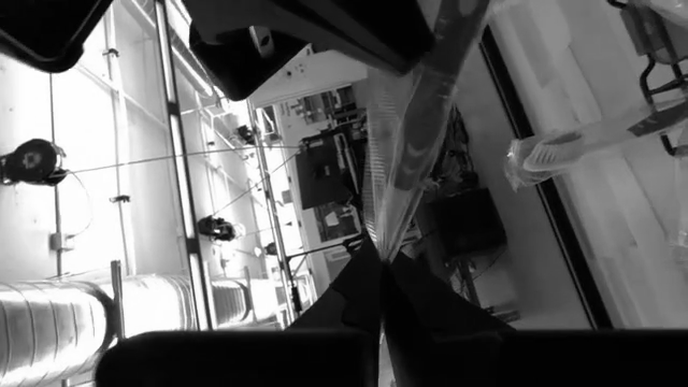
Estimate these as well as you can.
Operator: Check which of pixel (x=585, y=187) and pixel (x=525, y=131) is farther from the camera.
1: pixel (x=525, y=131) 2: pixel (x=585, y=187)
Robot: 1: pixel (x=525, y=131)
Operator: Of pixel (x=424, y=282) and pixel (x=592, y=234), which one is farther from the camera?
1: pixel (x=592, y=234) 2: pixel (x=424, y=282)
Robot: 1: pixel (x=592, y=234)
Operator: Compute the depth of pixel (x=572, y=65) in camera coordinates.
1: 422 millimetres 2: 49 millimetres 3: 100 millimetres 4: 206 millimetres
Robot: 1: 422 millimetres
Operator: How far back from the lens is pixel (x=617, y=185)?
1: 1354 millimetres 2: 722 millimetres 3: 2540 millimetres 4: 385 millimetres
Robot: 4: 385 millimetres
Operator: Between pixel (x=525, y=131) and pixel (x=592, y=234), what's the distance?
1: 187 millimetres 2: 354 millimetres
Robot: 1: 187 millimetres
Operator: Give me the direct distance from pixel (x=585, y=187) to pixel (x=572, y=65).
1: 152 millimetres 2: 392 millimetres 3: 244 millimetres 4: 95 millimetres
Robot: 1: 152 millimetres
